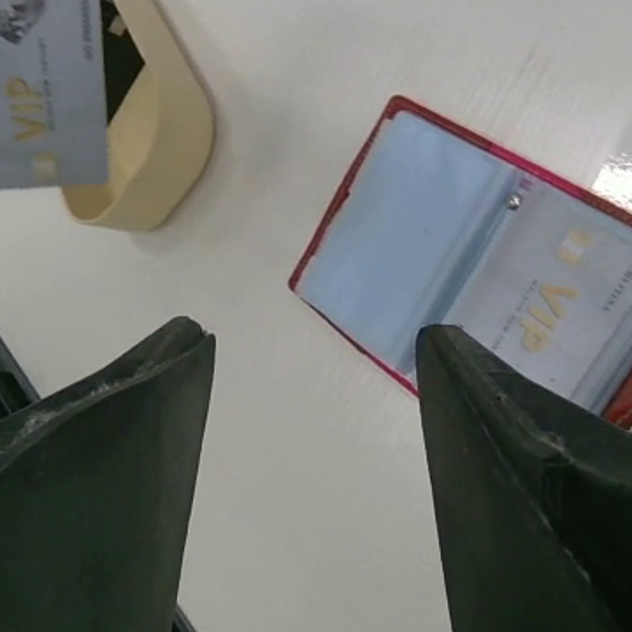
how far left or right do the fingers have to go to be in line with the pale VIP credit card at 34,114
left: 11.1 centimeters
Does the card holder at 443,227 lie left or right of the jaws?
right
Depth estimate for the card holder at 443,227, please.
27.7 centimeters
